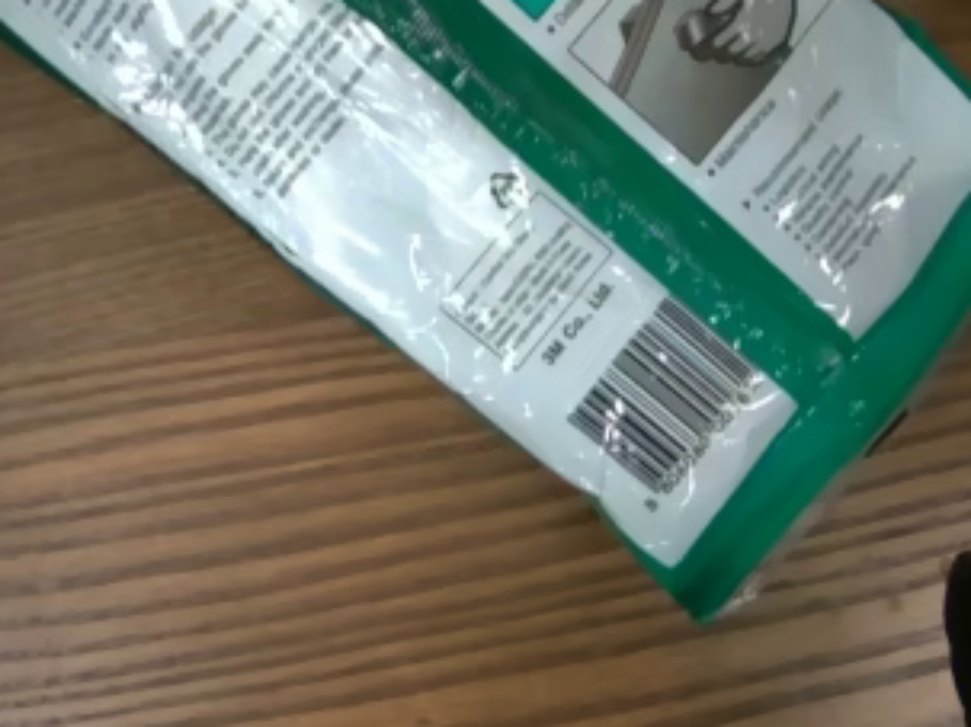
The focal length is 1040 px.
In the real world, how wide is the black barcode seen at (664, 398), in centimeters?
3.6
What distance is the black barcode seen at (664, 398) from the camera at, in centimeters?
23.1
